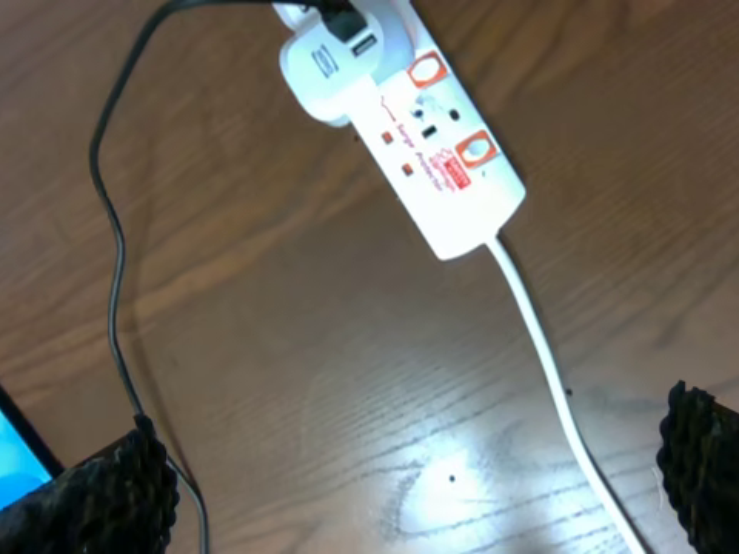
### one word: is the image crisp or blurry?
Blurry

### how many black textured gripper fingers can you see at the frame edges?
There are two gripper fingers visible.

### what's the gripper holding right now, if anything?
nothing, it's empty

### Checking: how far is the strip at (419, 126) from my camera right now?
Around 28.7 centimeters

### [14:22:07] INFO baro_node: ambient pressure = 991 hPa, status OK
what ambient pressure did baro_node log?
It logged an ambient pressure of 991 hPa.

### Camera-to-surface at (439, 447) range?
Around 33.8 centimeters

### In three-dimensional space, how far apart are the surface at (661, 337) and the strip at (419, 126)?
Around 19.7 centimeters

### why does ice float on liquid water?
Ice is less dense than liquid water because its molecules are spaced further apart in the crystal.

